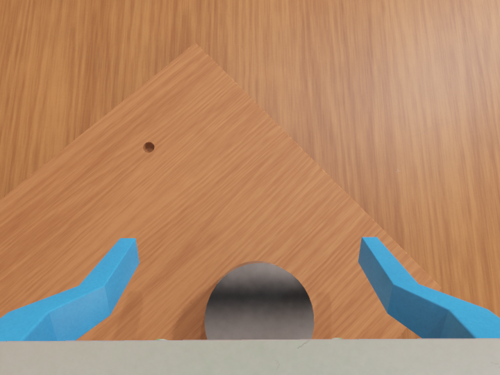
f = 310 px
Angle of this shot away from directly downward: 10°
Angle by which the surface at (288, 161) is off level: 0°
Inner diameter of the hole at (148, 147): 7 millimeters
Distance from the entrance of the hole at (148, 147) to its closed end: 5 millimeters
